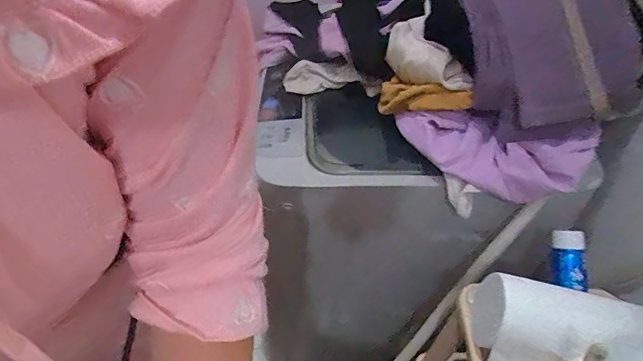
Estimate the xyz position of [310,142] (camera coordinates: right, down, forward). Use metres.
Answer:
(-0.015, -0.053, 0.602)

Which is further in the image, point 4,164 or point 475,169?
point 475,169

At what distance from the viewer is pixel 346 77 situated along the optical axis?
648 millimetres

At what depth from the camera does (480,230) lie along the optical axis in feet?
1.948

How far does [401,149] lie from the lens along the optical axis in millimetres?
580

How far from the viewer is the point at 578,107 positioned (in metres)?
0.519

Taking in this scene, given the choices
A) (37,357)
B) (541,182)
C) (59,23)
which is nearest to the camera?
(59,23)

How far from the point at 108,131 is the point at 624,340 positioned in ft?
1.553

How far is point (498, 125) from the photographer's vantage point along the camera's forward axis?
527 millimetres

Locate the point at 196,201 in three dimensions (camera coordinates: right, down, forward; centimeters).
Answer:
(-7.6, 1.3, 25.9)

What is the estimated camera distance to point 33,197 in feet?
0.658

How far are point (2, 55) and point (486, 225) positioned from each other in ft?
1.852

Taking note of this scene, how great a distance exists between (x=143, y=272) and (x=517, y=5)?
57.4cm

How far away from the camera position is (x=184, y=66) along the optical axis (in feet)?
0.659

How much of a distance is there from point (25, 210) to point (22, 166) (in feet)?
0.086

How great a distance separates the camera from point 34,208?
0.205 m

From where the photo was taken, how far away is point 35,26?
0.141 meters

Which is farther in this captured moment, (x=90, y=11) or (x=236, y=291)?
(x=236, y=291)

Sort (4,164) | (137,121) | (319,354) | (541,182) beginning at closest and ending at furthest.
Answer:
(4,164) < (137,121) < (541,182) < (319,354)

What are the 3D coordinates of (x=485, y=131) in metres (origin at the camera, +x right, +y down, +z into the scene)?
(0.208, -0.062, 0.542)

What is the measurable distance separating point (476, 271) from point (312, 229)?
239 mm

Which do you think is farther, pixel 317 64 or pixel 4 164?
pixel 317 64

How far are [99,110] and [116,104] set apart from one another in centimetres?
1.1
